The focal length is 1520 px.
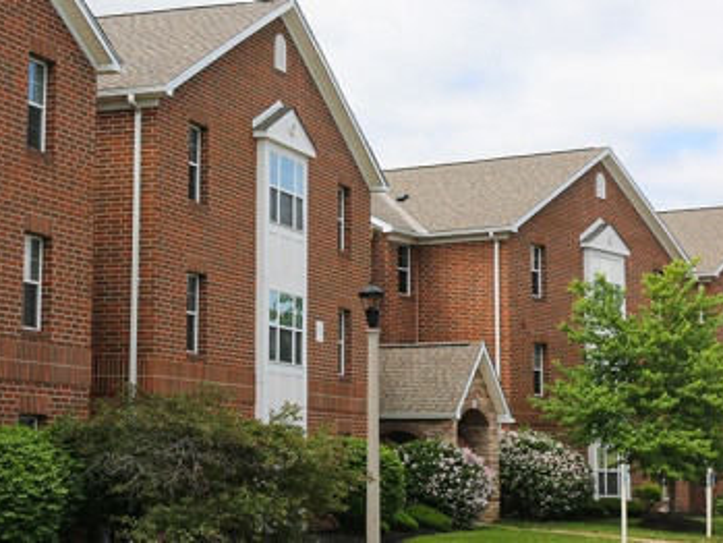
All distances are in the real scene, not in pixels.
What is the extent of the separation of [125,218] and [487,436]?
1354cm

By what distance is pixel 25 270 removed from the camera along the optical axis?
23.6 metres

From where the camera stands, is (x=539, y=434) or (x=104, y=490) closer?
(x=104, y=490)

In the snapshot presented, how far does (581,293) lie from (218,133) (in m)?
14.0

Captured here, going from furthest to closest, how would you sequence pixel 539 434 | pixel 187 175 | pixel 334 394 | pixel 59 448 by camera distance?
pixel 539 434 → pixel 334 394 → pixel 187 175 → pixel 59 448

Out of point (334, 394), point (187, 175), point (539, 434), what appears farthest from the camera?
point (539, 434)

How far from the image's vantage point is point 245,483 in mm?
22156

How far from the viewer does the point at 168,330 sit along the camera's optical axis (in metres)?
27.2

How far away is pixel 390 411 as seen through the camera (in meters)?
36.6

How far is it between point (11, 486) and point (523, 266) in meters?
24.8

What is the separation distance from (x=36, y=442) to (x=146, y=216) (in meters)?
6.95

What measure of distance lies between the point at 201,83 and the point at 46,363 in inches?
289

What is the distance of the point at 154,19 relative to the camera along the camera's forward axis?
31368 mm

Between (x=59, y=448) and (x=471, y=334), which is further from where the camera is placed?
(x=471, y=334)

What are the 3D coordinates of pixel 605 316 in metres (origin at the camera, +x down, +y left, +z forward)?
(1.12, -6.14, 39.00)

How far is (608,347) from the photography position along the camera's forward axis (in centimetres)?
3843

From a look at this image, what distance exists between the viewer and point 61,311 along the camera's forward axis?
78.9 feet

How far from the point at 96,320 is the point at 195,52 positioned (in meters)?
5.50

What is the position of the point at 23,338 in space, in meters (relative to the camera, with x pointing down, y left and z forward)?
(1.05, 5.23, 23.24)

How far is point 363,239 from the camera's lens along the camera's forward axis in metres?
35.3

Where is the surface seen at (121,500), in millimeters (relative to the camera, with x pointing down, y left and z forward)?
(3405, 3563, 22352)

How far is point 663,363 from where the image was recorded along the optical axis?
3808 cm

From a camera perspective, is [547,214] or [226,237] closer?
[226,237]
